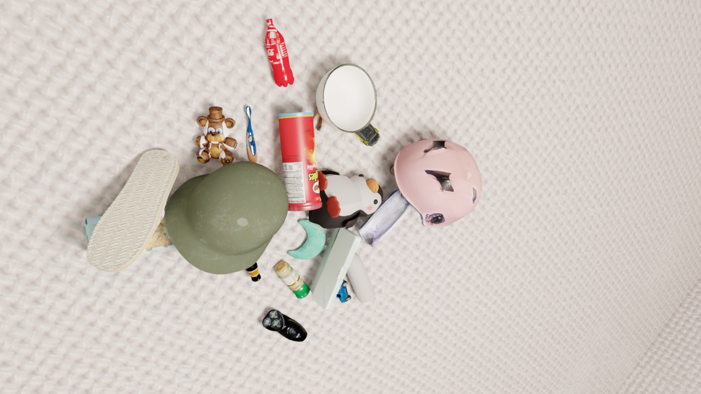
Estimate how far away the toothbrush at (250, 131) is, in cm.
111.0
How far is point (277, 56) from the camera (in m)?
1.048
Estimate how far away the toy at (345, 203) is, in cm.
123.1
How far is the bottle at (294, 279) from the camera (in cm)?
126.2
